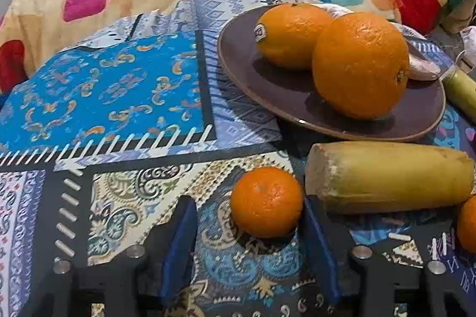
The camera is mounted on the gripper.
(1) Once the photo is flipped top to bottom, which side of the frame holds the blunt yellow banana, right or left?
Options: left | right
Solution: right
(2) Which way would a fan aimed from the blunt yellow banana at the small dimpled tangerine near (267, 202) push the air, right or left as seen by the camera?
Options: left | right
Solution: left
